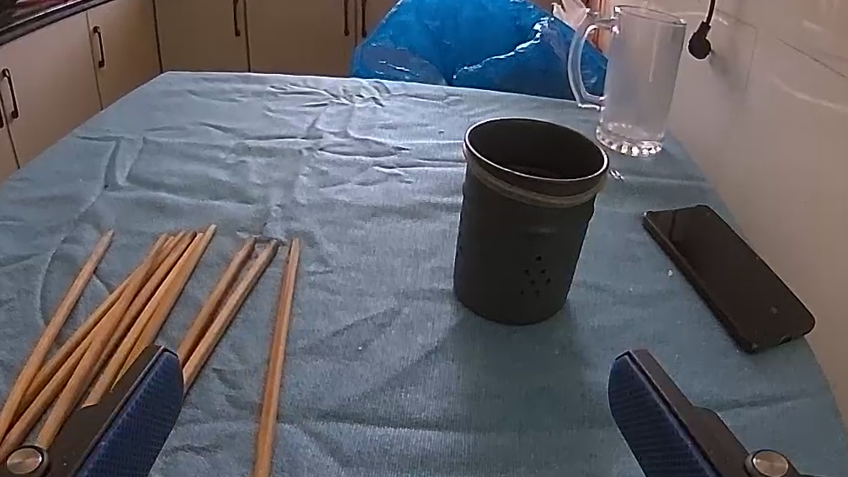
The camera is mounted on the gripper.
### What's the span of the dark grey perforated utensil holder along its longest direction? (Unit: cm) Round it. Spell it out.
twelve centimetres

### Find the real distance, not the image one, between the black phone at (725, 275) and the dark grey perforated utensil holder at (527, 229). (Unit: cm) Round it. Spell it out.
nineteen centimetres

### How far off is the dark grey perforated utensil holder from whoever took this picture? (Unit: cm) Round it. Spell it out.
twenty-six centimetres

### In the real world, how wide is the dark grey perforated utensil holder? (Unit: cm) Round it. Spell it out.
seven centimetres

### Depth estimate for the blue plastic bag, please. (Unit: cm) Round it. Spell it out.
eighty-eight centimetres

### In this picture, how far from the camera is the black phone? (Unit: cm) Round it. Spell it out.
thirty-two centimetres

